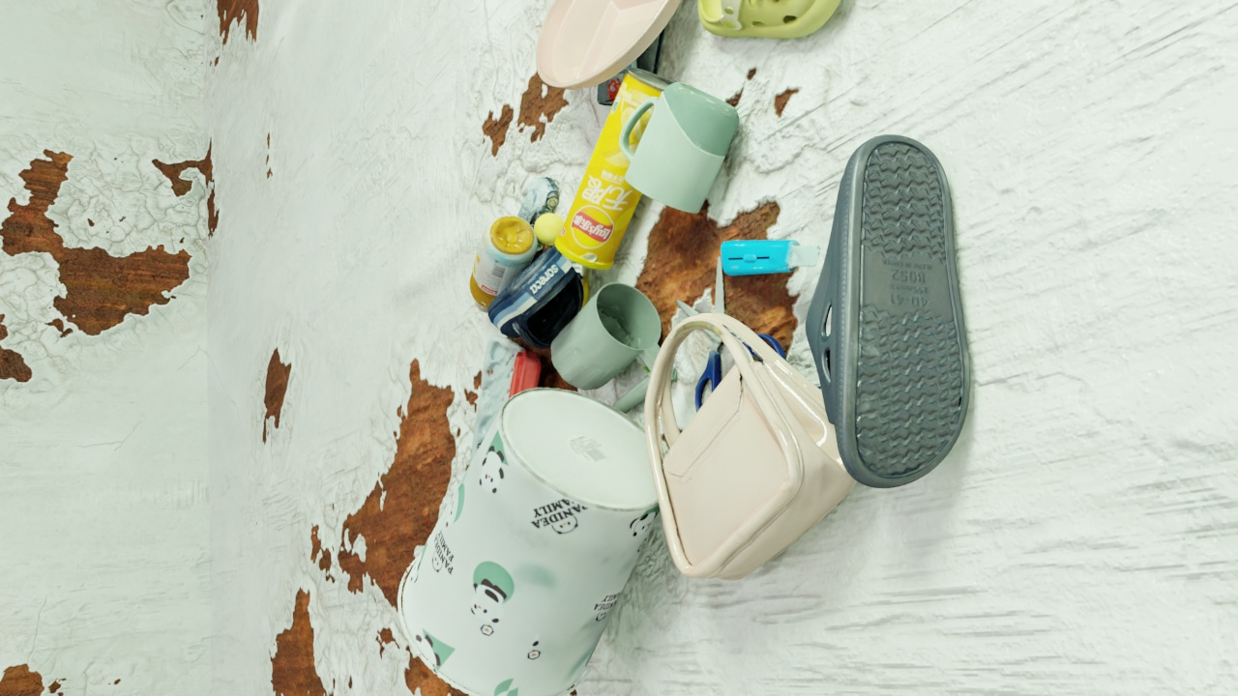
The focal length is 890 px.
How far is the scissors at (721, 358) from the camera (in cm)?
87.0
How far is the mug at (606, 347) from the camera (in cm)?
96.7
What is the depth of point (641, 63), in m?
1.000
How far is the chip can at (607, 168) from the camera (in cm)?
97.3
